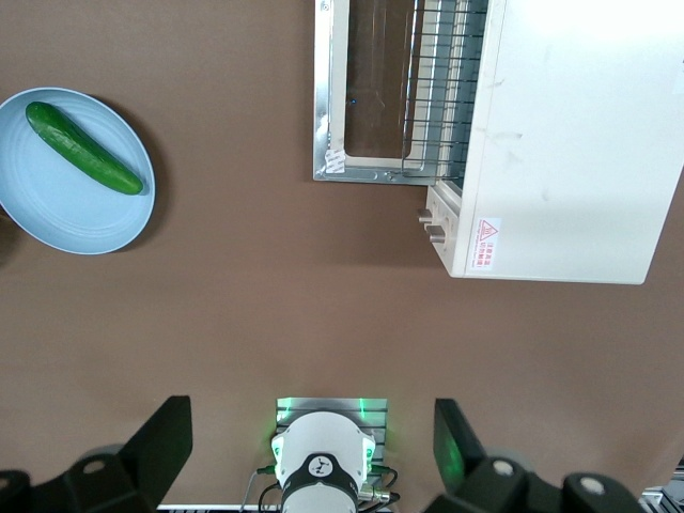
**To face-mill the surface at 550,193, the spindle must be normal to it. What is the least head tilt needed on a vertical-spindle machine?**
1°

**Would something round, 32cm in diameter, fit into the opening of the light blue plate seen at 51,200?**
nope

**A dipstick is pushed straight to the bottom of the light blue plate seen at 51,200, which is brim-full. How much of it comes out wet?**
2cm

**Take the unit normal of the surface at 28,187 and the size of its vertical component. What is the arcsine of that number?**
76°

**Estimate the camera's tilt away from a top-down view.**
21°

